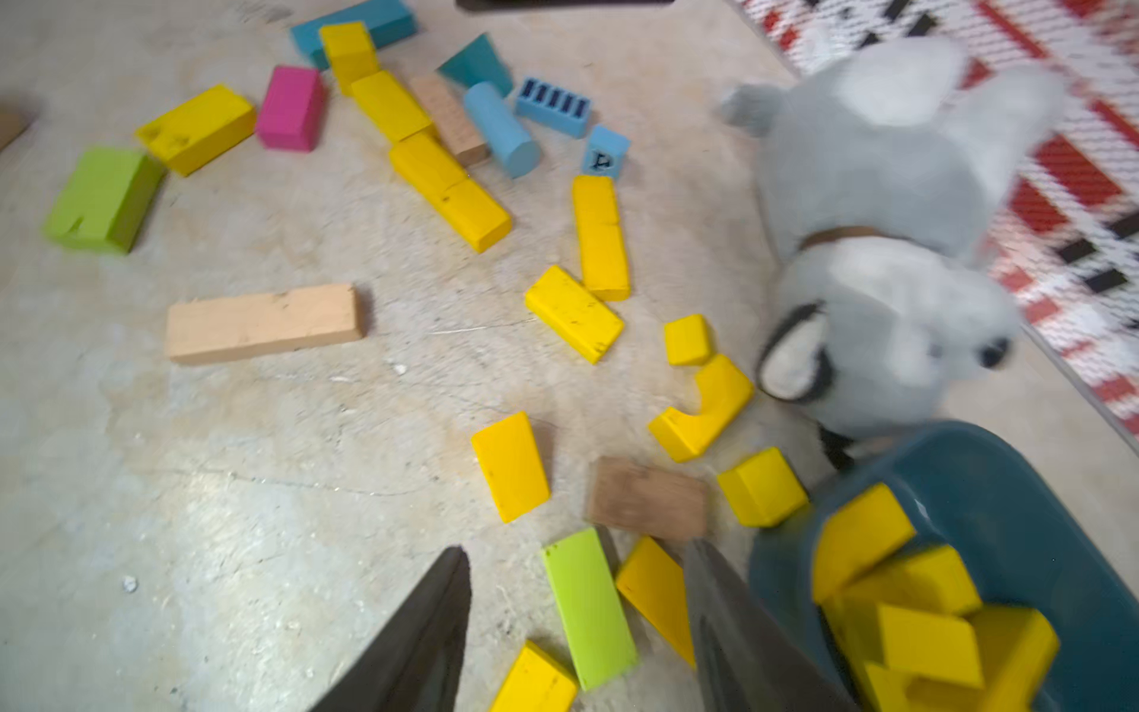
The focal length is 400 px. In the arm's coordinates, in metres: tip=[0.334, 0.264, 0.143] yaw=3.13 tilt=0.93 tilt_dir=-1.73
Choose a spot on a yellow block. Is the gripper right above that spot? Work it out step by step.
Yellow block: at (196, 132)
Spot straight below the gripper: (526, 567)
Offset right in the image: about -0.225 m
Offset up in the image: about 0.225 m
Image right, in the arm's axes = (cos(yaw), sin(yaw)) = (cos(3.13), sin(3.13)) = (-1.000, 0.012)
Image up, in the arm's axes = (-sin(yaw), cos(yaw)) = (-0.012, -1.000)
Move = offset right * image right + offset up * image up = -0.225 * (-1.000, 0.012) + 0.225 * (-0.012, -1.000) = (0.222, -0.228) m
New position = tip + move = (0.334, 0.264) + (0.222, -0.228) = (0.556, 0.036) m
Distance to move = sqrt(0.222^2 + (-0.228)^2) = 0.318 m
Lined up (within 0.02 m)? 0.318 >= 0.02, so no
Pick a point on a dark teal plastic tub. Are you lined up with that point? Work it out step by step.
Dark teal plastic tub: at (979, 502)
Spot straight below the gripper: (526, 567)
Offset right in the image: about 0.253 m
Offset up in the image: about 0.034 m
Image right, in the arm's axes = (cos(yaw), sin(yaw)) = (cos(3.13), sin(3.13)) = (-1.000, 0.012)
Image up, in the arm's axes = (-sin(yaw), cos(yaw)) = (-0.012, -1.000)
Move = offset right * image right + offset up * image up = 0.253 * (-1.000, 0.012) + 0.034 * (-0.012, -1.000) = (-0.253, -0.031) m
New position = tip + move = (0.334, 0.264) + (-0.253, -0.031) = (0.081, 0.233) m
Distance to move = sqrt((-0.253)^2 + (-0.031)^2) = 0.255 m
Lined up (within 0.02 m)? 0.255 >= 0.02, so no
